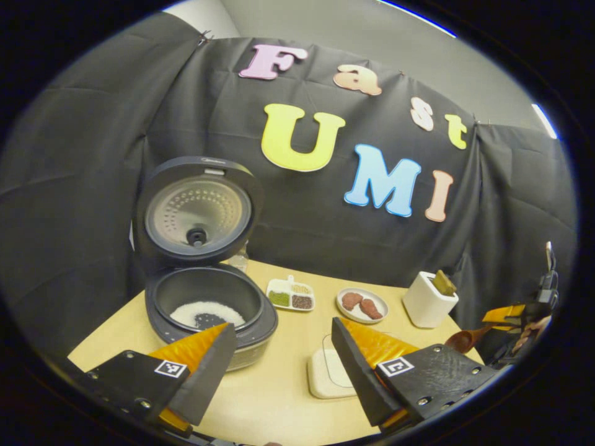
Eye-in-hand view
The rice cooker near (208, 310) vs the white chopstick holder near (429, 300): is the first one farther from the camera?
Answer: No.
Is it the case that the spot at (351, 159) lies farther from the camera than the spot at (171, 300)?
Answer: Yes.
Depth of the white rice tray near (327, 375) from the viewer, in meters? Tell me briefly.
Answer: Somewhere near 0.272 m.
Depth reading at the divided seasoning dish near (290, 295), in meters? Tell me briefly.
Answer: About 0.641 m from the camera.
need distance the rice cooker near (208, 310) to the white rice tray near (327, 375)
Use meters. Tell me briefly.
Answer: Around 0.317 m, point to point.
